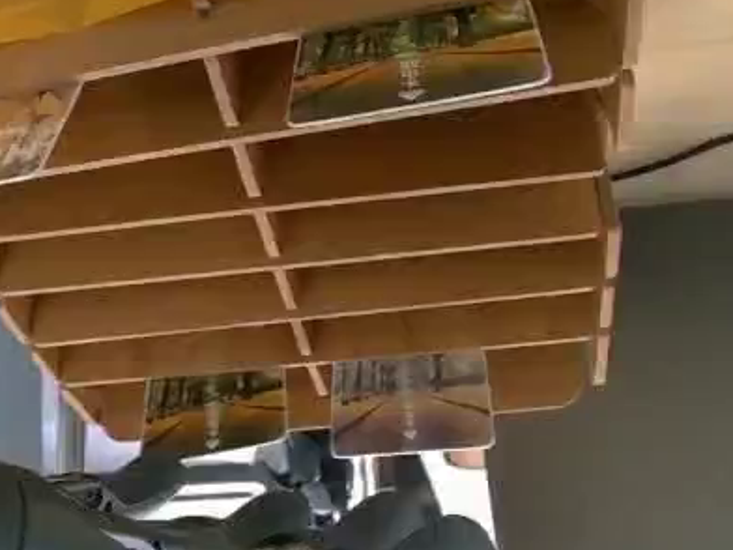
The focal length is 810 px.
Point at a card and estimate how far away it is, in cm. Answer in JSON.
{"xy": [451, 53], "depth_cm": 18.3}
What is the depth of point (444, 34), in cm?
19.0
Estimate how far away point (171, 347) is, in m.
0.31
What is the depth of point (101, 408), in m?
0.34
